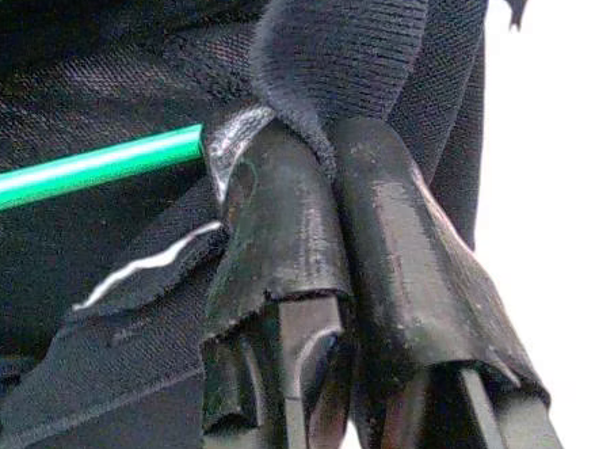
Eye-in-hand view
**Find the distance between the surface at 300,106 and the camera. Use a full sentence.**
The estimated depth of the surface at 300,106 from the camera is 7.8 centimetres.

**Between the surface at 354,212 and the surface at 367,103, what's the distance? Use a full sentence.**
The 3D distance between the surface at 354,212 and the surface at 367,103 comes to 3.0 centimetres.

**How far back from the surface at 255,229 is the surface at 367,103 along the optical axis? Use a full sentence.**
The camera's distance to the surface at 367,103 is greater than its distance to the surface at 255,229 by 2.7 centimetres.

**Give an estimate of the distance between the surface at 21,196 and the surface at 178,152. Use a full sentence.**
The distance from the surface at 21,196 to the surface at 178,152 is 2.9 centimetres.

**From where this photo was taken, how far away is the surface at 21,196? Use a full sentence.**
The surface at 21,196 lies at roughly 9.5 centimetres from the camera.

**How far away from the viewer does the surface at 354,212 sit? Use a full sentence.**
The estimated depth of the surface at 354,212 from the camera is 6.4 centimetres.

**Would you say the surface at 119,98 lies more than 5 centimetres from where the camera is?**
yes

